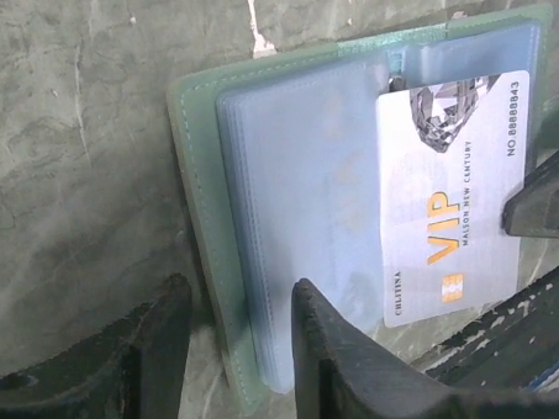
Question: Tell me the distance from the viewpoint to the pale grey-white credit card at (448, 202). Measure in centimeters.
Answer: 18.4

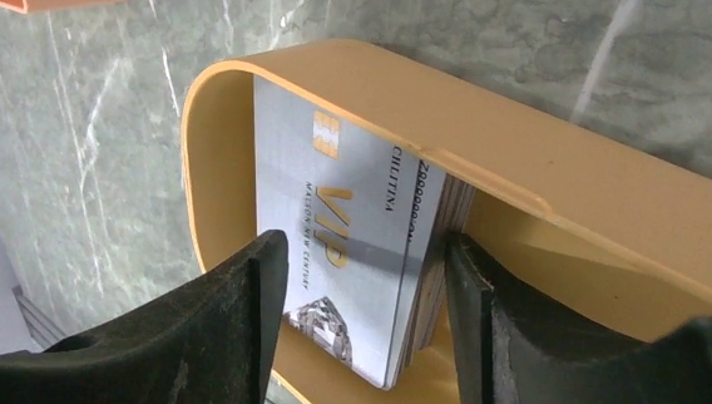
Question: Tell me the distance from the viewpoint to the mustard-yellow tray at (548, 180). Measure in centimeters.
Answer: 9.5

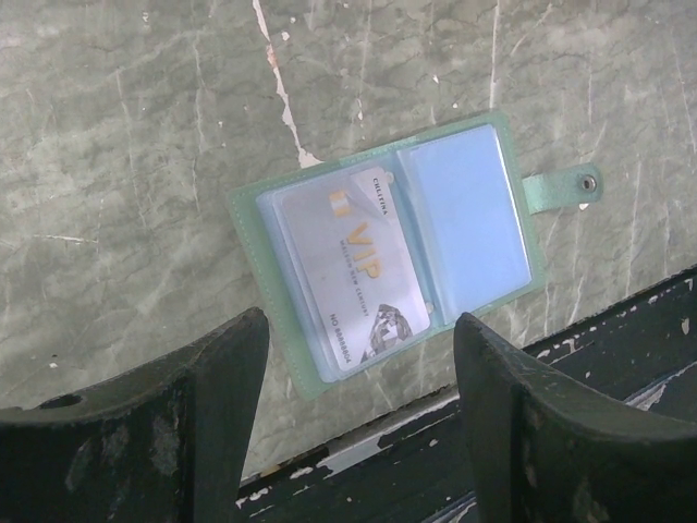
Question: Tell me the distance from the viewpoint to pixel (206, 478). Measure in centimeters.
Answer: 10.0

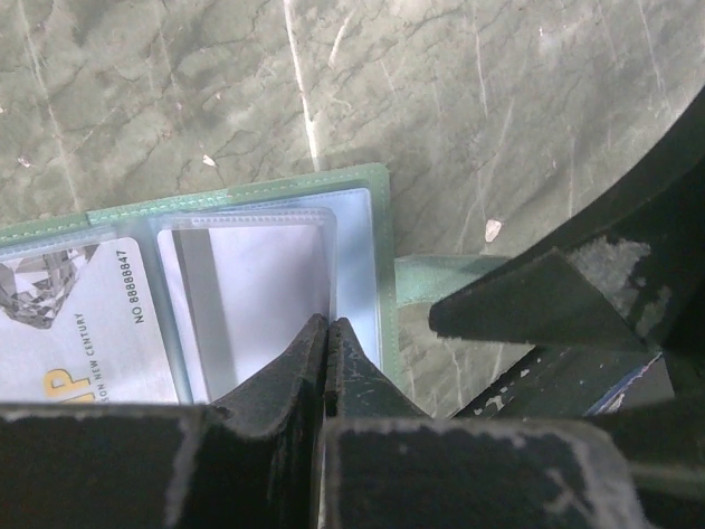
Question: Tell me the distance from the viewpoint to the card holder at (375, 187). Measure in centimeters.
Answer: 18.7

